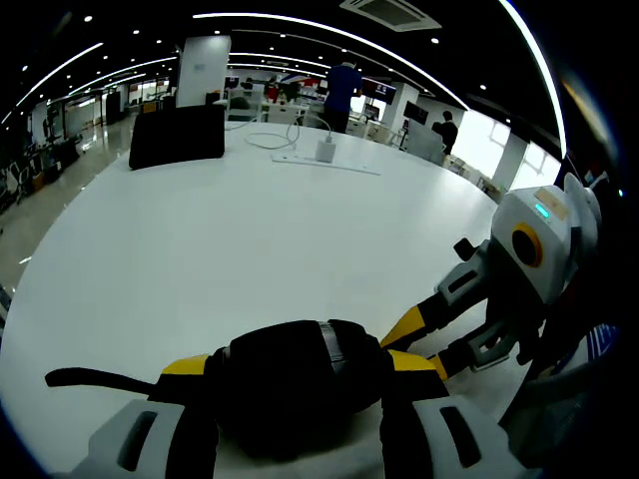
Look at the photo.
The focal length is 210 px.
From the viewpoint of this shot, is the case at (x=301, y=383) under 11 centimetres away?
yes
